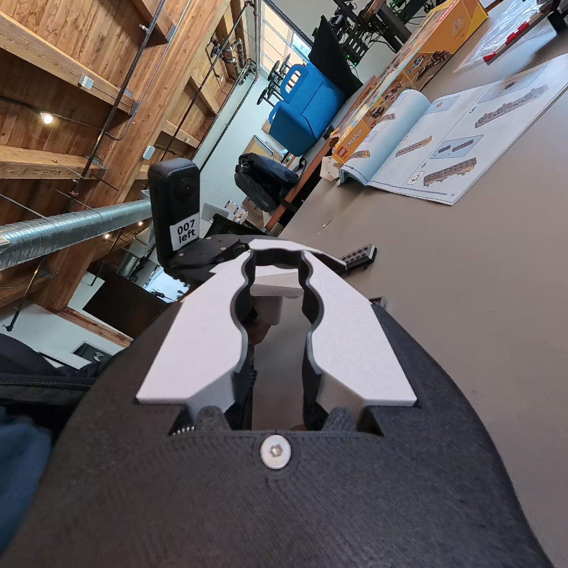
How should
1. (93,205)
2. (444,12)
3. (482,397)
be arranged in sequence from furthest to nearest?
(93,205), (444,12), (482,397)

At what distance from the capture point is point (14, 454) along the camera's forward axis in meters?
0.203

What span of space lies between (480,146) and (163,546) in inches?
11.58

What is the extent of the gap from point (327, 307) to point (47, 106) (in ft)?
14.998

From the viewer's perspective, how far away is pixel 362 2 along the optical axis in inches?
88.28

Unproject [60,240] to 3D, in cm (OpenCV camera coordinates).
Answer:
(-282.9, -54.9, 312.9)

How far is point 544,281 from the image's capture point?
12.4cm

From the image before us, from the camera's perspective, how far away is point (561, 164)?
0.148 metres

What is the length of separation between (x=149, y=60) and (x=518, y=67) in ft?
17.429

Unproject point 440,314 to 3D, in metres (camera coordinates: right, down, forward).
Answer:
(0.095, 0.018, 0.160)

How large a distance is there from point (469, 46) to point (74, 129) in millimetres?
4965

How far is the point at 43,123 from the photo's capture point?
3.041m

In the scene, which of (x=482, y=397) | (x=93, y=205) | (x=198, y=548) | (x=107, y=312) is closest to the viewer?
(x=198, y=548)

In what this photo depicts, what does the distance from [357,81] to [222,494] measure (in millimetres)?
1622

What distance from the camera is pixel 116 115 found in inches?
157.16

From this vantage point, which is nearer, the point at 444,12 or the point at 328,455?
the point at 328,455

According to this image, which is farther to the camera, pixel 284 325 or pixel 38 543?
pixel 284 325

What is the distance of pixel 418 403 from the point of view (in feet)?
0.216

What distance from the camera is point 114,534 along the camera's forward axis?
0.041m

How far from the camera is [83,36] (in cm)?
279.7

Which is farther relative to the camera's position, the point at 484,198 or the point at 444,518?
the point at 484,198

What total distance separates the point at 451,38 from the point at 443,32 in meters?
0.015

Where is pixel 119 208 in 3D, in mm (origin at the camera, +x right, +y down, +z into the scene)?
(-2872, -1310, 4327)
